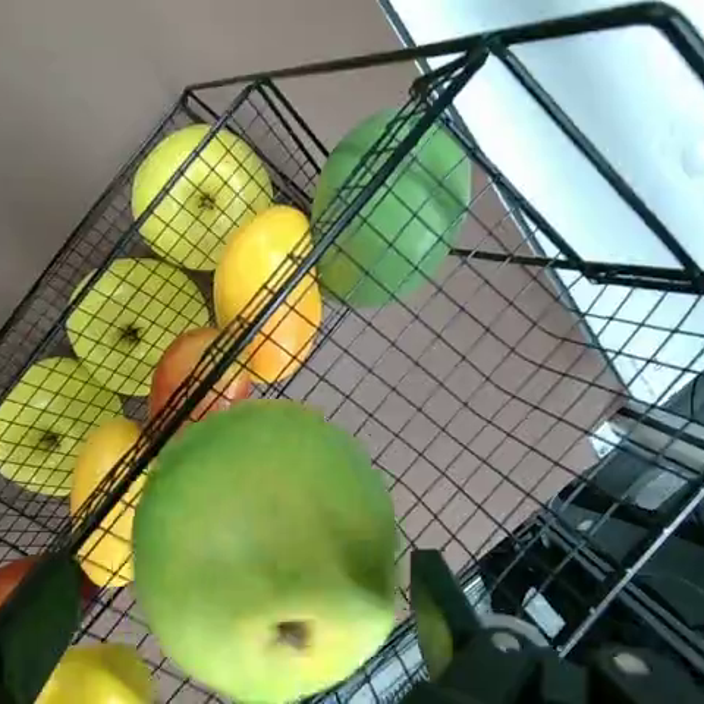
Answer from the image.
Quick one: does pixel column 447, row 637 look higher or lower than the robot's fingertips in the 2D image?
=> Lower.
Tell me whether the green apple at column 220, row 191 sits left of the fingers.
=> Yes.
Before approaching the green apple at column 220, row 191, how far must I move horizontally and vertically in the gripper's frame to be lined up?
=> Left: 3.5 cm, up: 14.2 cm.
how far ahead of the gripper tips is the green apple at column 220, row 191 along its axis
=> 27.2 cm.
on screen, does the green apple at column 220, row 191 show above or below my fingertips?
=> Above.
